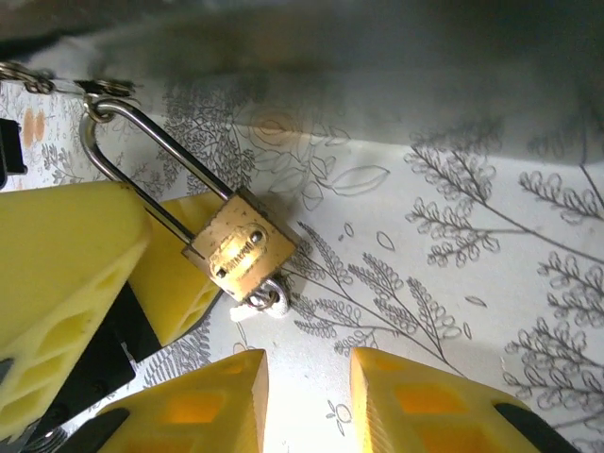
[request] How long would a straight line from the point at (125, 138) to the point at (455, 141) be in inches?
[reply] 7.9
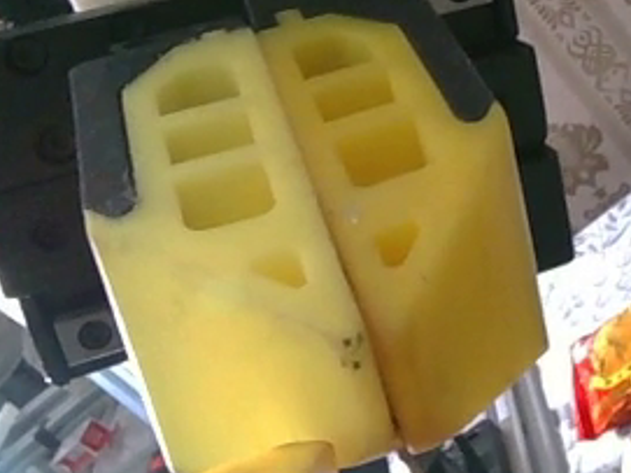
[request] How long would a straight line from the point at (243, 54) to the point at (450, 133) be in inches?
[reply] 1.4
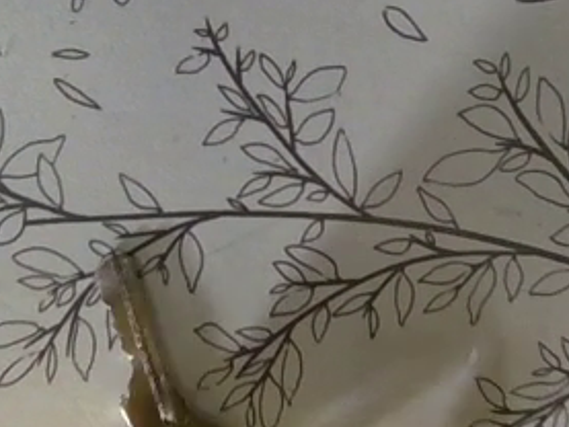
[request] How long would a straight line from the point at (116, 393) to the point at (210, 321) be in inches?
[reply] 0.6
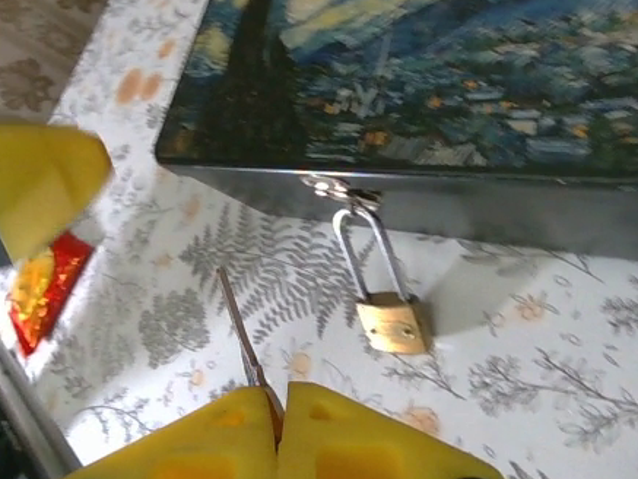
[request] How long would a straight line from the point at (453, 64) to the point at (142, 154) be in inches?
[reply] 13.3
